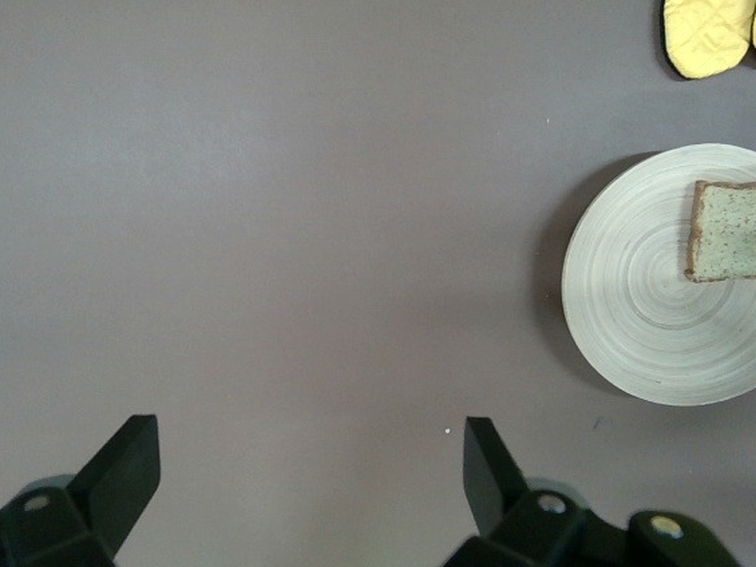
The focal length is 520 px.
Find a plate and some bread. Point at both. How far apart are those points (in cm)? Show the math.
Plate: at (677, 340), depth ≈ 60.6 cm
Bread: at (728, 242), depth ≈ 57.2 cm
Gap in the image plane ≈ 12.0 cm
Depth gap = 60.6 - 57.2 = 3.4 cm
Straight-line distance = √(gap in the image plane² + depth gap²) = √(12.0² + 3.4²) = 12.5 cm
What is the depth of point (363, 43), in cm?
58.4
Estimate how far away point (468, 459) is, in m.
0.143
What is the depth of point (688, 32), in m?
0.563
